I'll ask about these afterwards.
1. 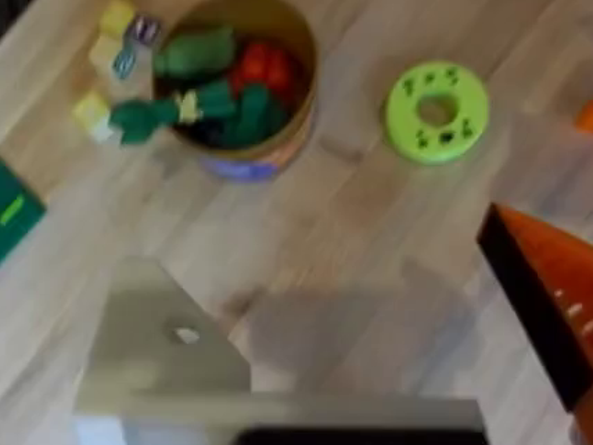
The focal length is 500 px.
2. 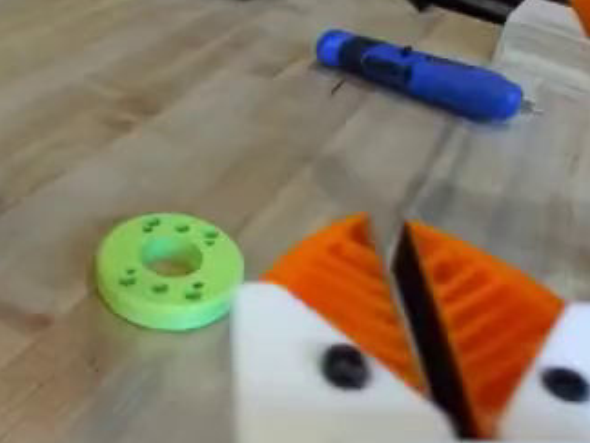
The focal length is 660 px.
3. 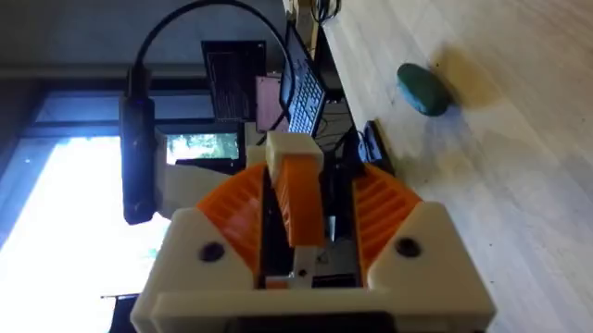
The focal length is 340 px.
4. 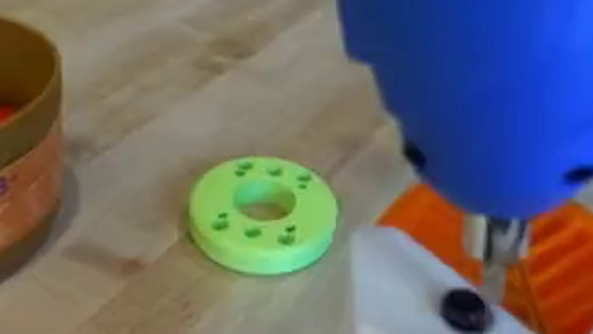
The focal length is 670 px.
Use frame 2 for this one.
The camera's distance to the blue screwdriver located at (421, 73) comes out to 672 millimetres.
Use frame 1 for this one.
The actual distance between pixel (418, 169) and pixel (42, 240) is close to 374 millimetres.
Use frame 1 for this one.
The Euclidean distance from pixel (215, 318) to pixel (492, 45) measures 371 millimetres.
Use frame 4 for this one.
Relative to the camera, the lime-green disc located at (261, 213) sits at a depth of 409 millimetres.
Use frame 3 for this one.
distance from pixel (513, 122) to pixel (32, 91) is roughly 5064 millimetres
